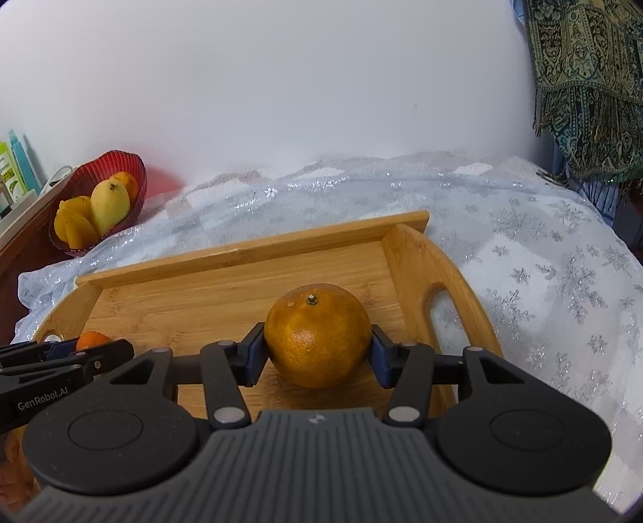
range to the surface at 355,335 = 11.9 centimetres
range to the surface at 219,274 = 25.2 centimetres
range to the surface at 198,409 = 15.4 centimetres
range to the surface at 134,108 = 44.7 centimetres
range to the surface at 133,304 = 24.2 centimetres
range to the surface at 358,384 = 15.5 centimetres
